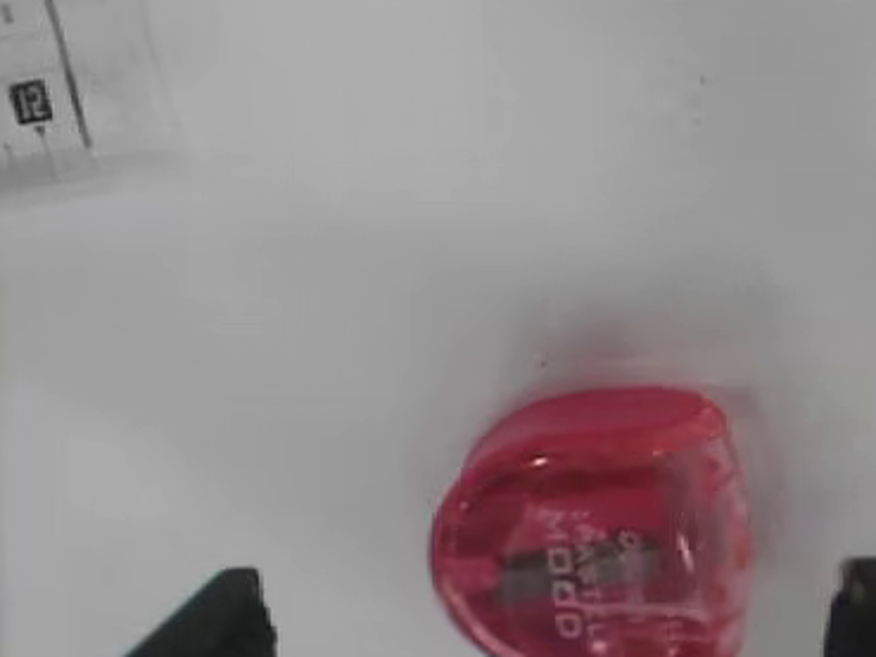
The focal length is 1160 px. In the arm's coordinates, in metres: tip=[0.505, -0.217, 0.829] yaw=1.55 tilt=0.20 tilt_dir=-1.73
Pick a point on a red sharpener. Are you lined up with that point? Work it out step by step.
Red sharpener: pixel (597, 532)
Going straight down, the gripper lands at: (578, 482)
Offset right in the image ≈ 0.003 m
Offset up in the image ≈ -0.006 m
Image right, in the arm's axes = (cos(yaw), sin(yaw)) = (cos(1.55), sin(1.55)) = (0.021, 1.000)
Image up, in the arm's axes = (-sin(yaw), cos(yaw)) = (-1.000, 0.021)
Move = offset right × image right + offset up × image up = 0.003 × (0.021, 1.000) + (-0.006) × (-1.000, 0.021) = (0.006, 0.003) m
New position = tip + move = (0.505, -0.217) + (0.006, 0.003) = (0.511, -0.214) m
Distance to move = √(0.006² + 0.003²) = 0.007 m
Lined up (within 0.02 m)? 0.007 < 0.02, so yes
